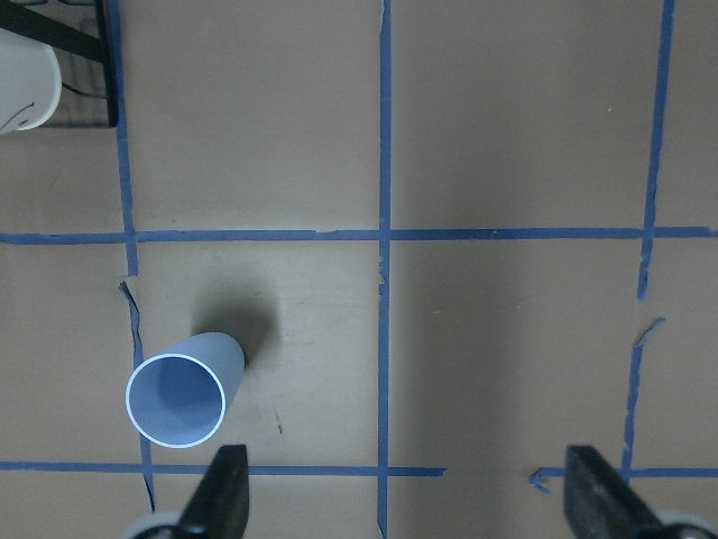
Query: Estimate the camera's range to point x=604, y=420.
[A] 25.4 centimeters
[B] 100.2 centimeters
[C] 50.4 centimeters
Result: [C]
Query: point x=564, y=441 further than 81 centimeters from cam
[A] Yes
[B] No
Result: [B]
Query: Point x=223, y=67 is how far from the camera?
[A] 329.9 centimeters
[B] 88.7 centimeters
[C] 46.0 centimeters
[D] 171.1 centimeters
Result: [C]
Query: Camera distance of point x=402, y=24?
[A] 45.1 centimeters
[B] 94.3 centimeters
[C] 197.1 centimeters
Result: [A]
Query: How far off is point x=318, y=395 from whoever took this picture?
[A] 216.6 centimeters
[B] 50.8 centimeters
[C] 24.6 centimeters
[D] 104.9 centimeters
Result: [B]
